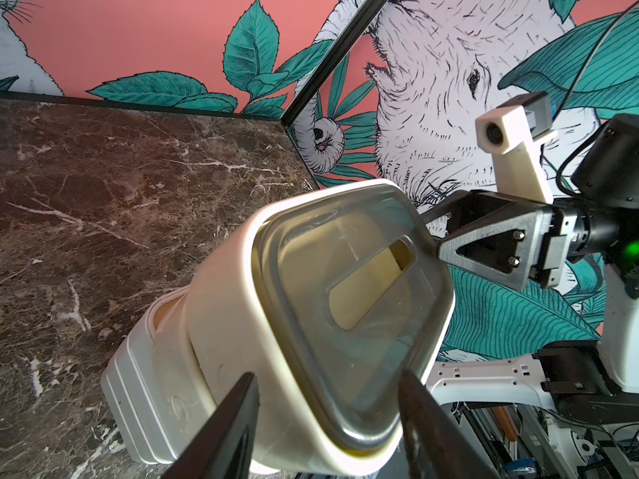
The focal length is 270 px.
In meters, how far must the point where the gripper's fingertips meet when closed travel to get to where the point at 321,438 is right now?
0.020

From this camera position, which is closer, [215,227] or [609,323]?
[609,323]

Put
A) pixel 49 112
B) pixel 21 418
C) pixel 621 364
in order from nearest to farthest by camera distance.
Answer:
pixel 21 418 → pixel 621 364 → pixel 49 112

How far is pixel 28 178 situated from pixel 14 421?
0.291 metres

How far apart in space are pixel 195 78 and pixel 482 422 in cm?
122.2

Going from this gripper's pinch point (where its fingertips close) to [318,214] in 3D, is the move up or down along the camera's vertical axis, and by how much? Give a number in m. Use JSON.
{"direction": "up", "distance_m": 0.061}

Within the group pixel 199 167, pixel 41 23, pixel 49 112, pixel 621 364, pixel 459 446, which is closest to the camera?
pixel 459 446

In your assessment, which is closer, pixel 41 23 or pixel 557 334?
pixel 41 23

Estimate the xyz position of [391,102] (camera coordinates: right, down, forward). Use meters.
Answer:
(0.199, -0.354, 0.729)

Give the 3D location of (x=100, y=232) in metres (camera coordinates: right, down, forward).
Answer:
(-0.331, -0.011, 0.416)

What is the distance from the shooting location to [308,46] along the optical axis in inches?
27.90

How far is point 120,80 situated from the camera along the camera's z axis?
1.709ft

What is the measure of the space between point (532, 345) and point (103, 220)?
0.960 metres

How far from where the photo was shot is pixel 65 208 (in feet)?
1.312

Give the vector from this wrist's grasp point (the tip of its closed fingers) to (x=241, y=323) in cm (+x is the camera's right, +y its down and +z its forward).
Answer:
(-3.3, -1.7, 0.9)

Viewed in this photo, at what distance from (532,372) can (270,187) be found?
62.9 centimetres

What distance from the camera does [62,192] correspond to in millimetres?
405

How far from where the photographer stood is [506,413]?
35.44 inches

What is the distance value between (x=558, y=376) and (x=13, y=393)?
0.679 meters

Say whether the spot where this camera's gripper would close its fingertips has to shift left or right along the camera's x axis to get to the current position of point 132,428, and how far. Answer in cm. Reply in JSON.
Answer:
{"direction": "left", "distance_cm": 19.2}

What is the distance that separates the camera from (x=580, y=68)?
18.78 inches

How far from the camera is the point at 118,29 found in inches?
17.66

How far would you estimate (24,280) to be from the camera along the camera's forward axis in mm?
342

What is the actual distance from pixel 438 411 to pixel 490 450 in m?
1.049

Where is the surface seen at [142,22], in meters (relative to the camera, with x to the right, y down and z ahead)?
(-0.304, -0.349, 0.460)

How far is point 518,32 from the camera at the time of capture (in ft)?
1.768

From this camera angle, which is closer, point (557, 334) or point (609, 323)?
point (609, 323)
